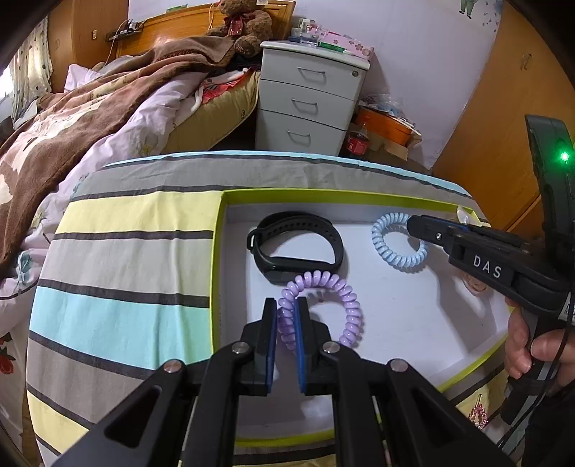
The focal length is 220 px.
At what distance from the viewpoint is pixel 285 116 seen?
0.799 meters

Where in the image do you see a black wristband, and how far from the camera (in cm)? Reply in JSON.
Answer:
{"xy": [295, 244], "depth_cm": 16.4}

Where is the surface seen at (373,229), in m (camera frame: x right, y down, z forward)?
(0.077, -0.015, 0.179)

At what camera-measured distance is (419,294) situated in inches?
6.20

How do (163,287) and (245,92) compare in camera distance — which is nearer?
(163,287)

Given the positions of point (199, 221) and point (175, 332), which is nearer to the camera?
point (175, 332)

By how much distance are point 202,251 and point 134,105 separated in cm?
53.0

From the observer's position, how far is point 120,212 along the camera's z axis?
0.160m

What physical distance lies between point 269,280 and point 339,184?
0.129 metres

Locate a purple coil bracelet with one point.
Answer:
[348,304]

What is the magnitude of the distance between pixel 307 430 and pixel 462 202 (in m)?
0.354

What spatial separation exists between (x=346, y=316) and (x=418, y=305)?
7.2 centimetres

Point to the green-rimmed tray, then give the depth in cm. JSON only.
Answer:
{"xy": [323, 196], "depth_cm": 16.2}

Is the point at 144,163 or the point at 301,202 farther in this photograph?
the point at 144,163

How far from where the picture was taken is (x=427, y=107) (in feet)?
2.847

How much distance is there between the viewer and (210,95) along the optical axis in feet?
1.908

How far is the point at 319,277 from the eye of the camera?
0.428 feet

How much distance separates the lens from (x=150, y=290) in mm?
130

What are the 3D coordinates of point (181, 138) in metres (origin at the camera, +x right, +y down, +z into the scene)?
(-0.289, -0.304, 0.518)

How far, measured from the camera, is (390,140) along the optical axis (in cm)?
92.8
